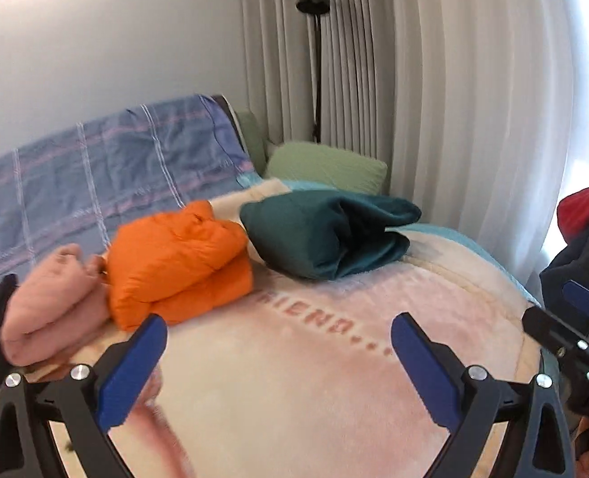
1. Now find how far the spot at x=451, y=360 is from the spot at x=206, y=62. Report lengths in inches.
About 61.1 inches.
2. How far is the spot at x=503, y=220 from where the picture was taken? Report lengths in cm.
Estimated at 73.7 centimetres.
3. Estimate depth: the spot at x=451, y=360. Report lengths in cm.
7.0 centimetres or so.
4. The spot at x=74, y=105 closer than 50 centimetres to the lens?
no
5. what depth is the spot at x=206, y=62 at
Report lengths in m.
1.172 metres.
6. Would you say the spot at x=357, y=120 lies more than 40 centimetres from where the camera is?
yes
